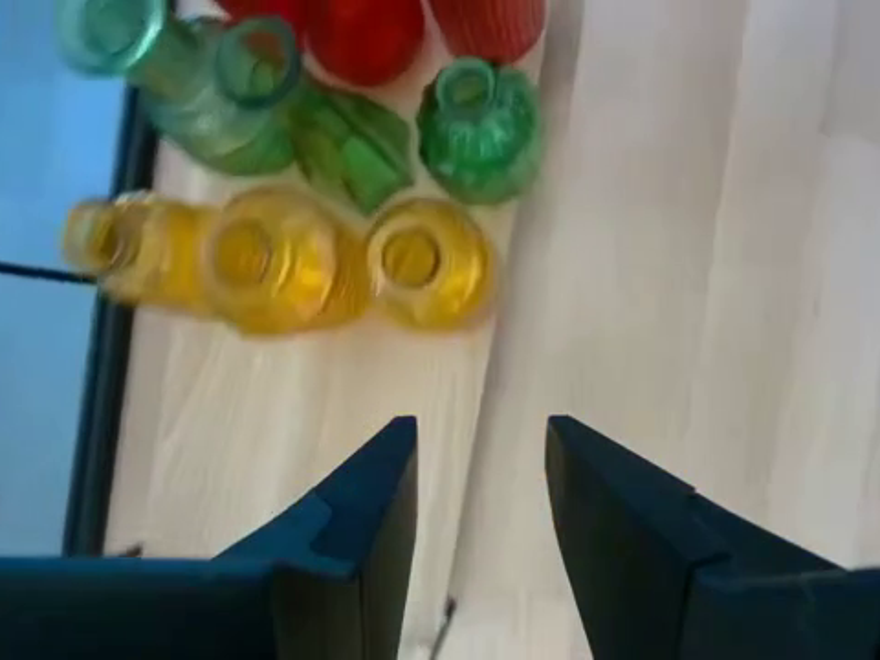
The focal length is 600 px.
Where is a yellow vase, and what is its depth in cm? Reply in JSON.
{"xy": [429, 248], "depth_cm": 24.9}
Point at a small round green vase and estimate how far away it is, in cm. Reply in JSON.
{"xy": [479, 120], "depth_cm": 26.5}
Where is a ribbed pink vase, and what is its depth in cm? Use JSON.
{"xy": [483, 30], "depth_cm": 29.6}
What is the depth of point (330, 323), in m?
0.320
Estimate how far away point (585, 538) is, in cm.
8.6
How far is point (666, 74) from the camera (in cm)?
34.7
